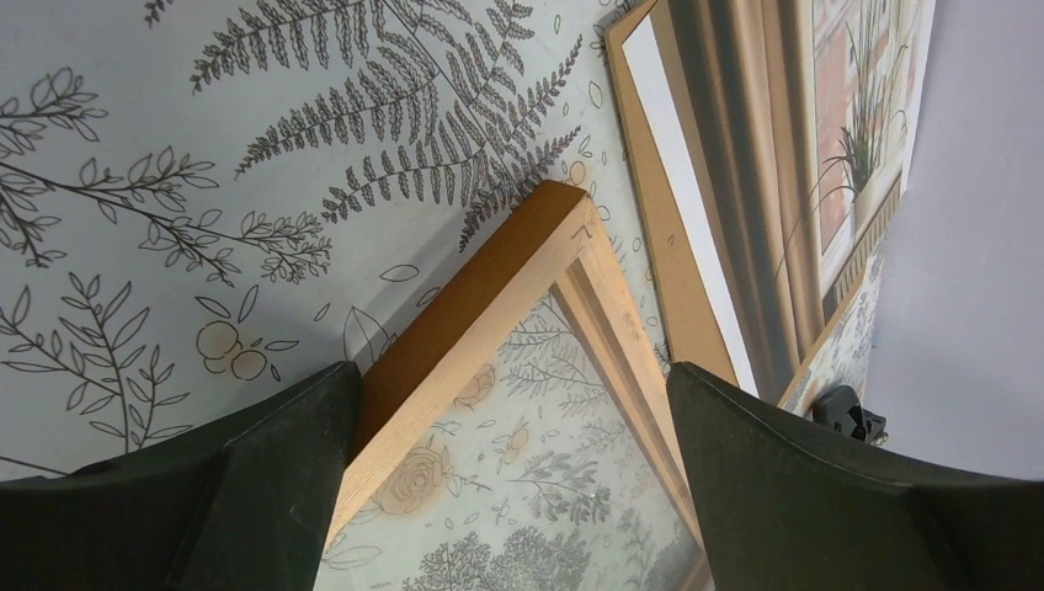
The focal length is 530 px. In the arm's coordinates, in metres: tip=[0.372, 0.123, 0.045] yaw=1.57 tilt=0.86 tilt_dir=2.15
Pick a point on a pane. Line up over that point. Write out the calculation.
Pane: at (520, 504)
Where the gripper would land: (484, 349)
Gap right in the picture ~ 0.034 m
Gap up in the picture ~ -0.102 m
Picture right, in the arm's axes = (cos(yaw), sin(yaw)) = (cos(1.57), sin(1.57)) = (0.001, 1.000)
Picture up, in the arm's axes = (-sin(yaw), cos(yaw)) = (-1.000, 0.001)
Move = gap right * picture right + gap up * picture up = 0.034 * (0.001, 1.000) + (-0.102) * (-1.000, 0.001) = (0.102, 0.034) m
Goal = tip + move = (0.372, 0.123) + (0.102, 0.034) = (0.474, 0.157) m
Distance to move = sqrt(0.102**2 + 0.034**2) = 0.108 m
Lined up already (within 0.02 m)? 0.108 >= 0.02, so no
